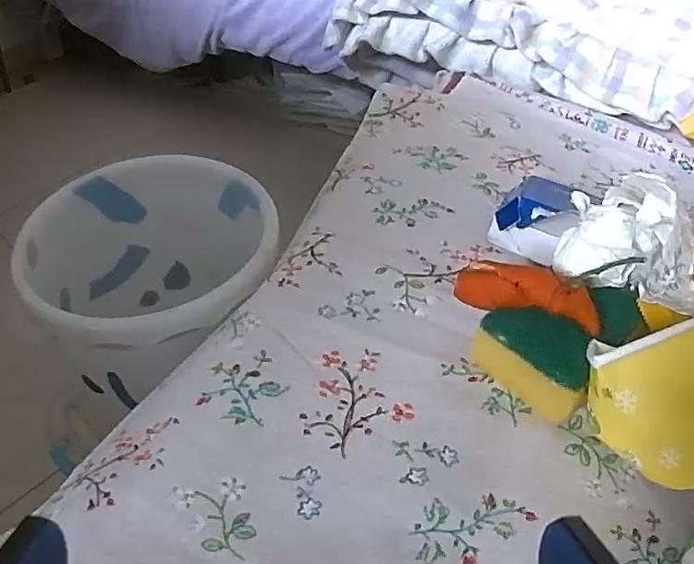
What is the Euclidean distance between the white plastic bin seen at (145, 265) and the point at (691, 63)? (Unit: centimeters) Number only.
=> 54.5
Using depth, how far is the point at (62, 392) from the point at (511, 34)? (Unit: centimeters) Number only.
=> 65.6
What's the distance to the white plastic bin seen at (145, 265) from the camera position? (Unit: centimeters) Number only.
=> 48.5
Depth reading at the point at (511, 34)? (Unit: centimeters) Number only.
=> 53.7
What depth does the camera see the point at (458, 310) at? (Unit: centimeters) Number only.
=> 30.3
